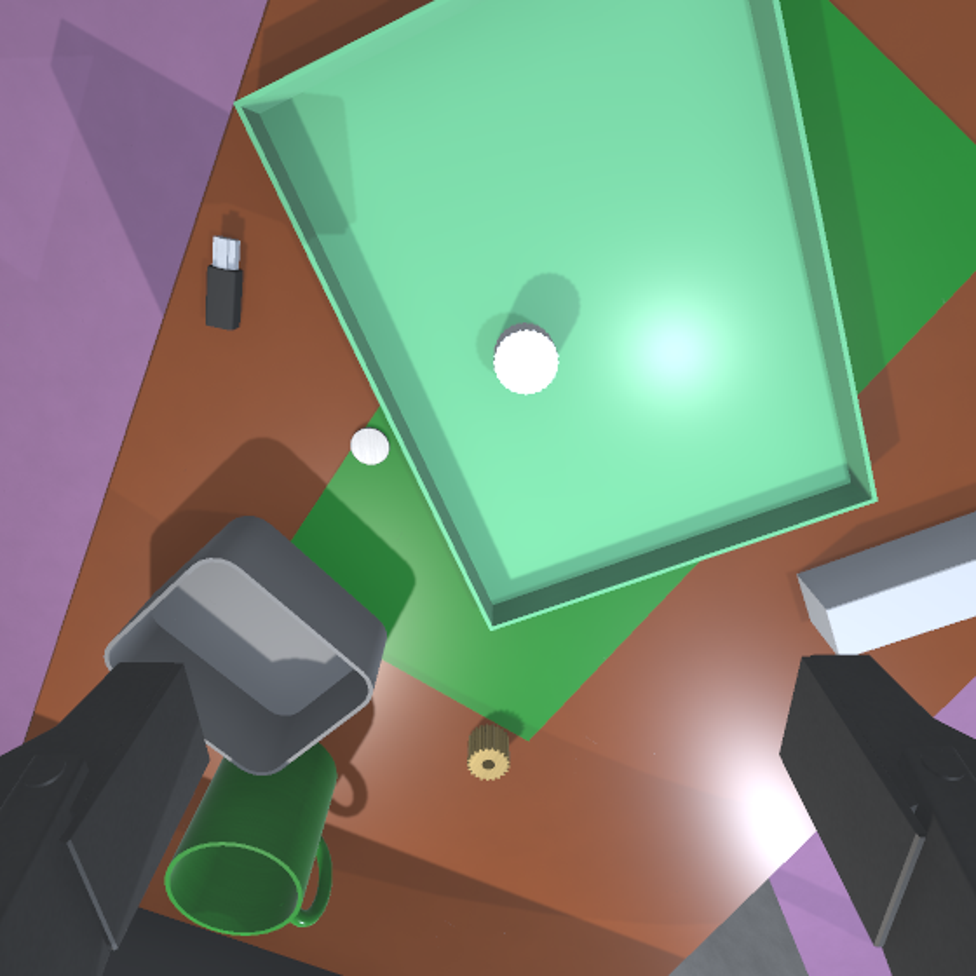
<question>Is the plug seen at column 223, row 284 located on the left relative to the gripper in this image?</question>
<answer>Yes</answer>
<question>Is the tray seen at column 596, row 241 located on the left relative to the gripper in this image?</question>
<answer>No</answer>
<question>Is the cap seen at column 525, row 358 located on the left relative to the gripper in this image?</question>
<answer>No</answer>
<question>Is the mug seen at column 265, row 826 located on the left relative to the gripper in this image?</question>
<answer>Yes</answer>
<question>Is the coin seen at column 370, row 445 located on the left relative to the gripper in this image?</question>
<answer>Yes</answer>
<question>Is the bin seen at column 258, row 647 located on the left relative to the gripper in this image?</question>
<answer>Yes</answer>
